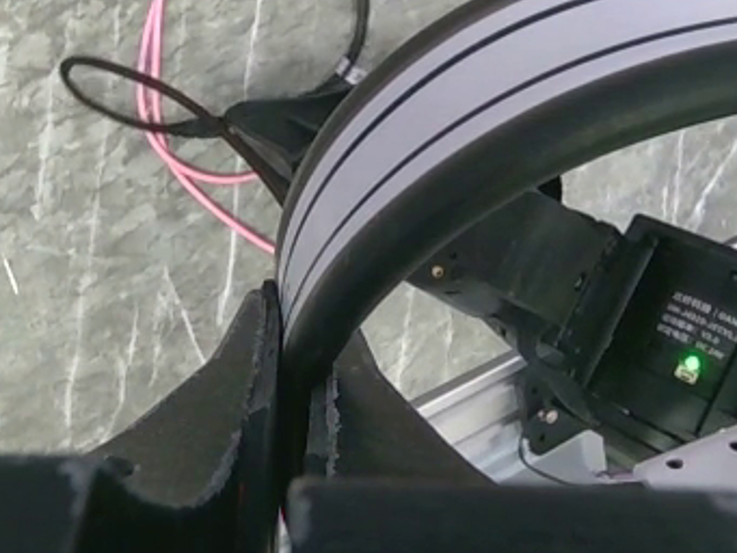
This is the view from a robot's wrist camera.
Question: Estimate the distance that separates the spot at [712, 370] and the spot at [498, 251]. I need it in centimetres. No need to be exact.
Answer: Roughly 9 centimetres in a straight line.

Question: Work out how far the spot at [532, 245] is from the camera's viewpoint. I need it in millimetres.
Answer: Roughly 284 millimetres from the viewpoint.

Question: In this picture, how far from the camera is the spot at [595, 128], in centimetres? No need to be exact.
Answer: The depth is 9 centimetres.

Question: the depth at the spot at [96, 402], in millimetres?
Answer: 466 millimetres or so.

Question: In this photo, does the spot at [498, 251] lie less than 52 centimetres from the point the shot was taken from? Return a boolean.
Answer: True

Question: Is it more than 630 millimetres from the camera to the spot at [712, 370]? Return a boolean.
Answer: False

